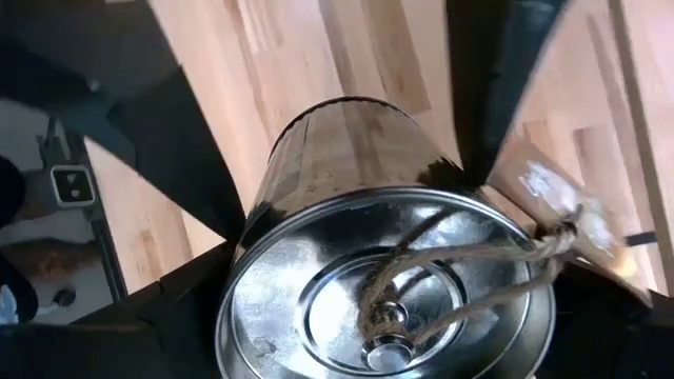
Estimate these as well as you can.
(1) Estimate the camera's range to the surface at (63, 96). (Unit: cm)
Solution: Roughly 7.9 centimeters.
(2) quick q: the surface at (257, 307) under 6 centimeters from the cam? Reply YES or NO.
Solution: NO
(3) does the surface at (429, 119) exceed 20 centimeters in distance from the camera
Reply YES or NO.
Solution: YES
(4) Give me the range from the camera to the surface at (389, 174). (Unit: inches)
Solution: It's about 2.9 inches away.
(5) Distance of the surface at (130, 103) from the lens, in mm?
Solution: The depth is 91 millimeters.
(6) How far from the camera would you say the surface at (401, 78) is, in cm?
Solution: Approximately 38.4 centimeters.
